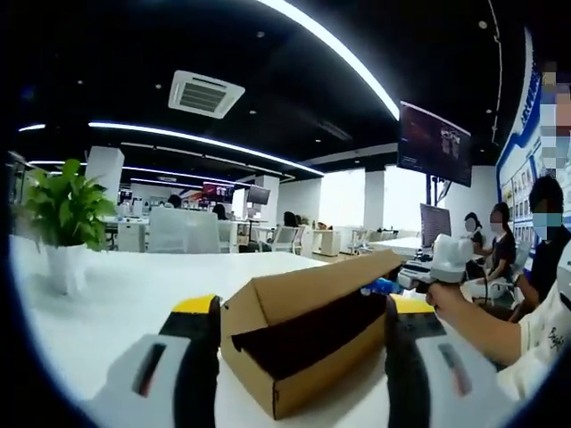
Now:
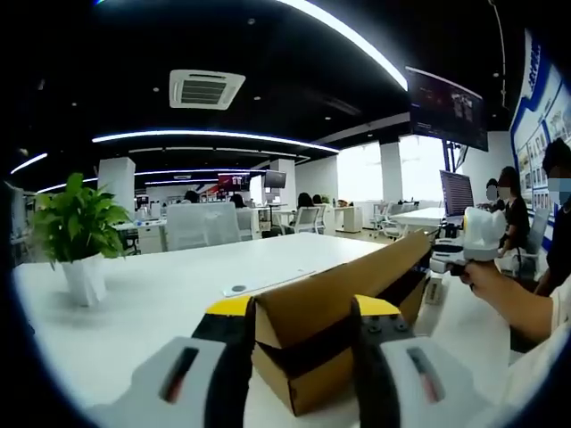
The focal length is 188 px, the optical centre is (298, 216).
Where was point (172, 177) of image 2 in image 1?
[158, 178]
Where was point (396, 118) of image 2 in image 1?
[384, 147]
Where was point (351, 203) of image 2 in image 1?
[331, 227]
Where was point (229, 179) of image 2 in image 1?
[214, 189]
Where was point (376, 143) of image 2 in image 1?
[362, 170]
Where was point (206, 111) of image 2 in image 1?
[202, 116]
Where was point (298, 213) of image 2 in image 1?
[277, 231]
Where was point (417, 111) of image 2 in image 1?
[405, 144]
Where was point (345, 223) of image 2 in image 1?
[323, 246]
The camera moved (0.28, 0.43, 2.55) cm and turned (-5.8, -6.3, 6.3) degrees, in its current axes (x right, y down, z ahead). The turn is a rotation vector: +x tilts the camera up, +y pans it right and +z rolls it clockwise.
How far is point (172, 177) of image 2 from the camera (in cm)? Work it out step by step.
Same point in image 1: (158, 178)
Lens distortion: too large to triangulate
Estimated depth ≈ 491.9 cm
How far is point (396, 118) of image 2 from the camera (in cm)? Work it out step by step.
Same point in image 1: (384, 147)
Lens distortion: too large to triangulate
Estimated depth ≈ 346.7 cm
